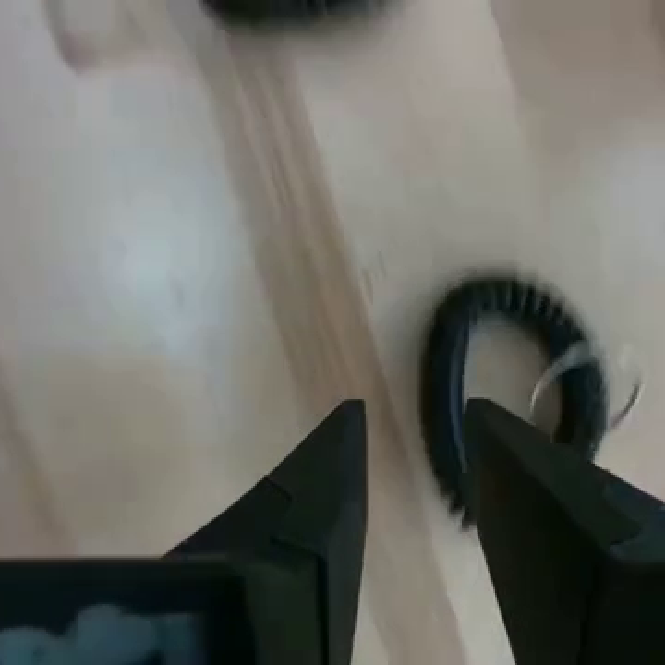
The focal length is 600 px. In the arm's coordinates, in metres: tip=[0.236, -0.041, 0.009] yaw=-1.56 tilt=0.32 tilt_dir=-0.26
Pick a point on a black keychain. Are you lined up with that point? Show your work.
Black keychain: pixel (494, 372)
Where the gripper would land: (410, 413)
Gap right in the image ~ 0.019 m
Gap up in the image ~ 0.009 m
Image right, in the arm's axes = (cos(yaw), sin(yaw)) = (cos(-1.56), sin(-1.56)) = (0.011, -1.000)
Image up, in the arm's axes = (-sin(yaw), cos(yaw)) = (1.000, 0.011)
Move = gap right * image right + gap up * image up = 0.019 * (0.011, -1.000) + 0.009 * (1.000, 0.011) = (0.009, -0.019) m
Target = tip + move = (0.236, -0.041) + (0.009, -0.019) = (0.245, -0.060) m
Distance to move = sqrt(0.009**2 + (-0.019)**2) = 0.021 m
Lined up (within 0.02 m)? 0.021 >= 0.02, so no
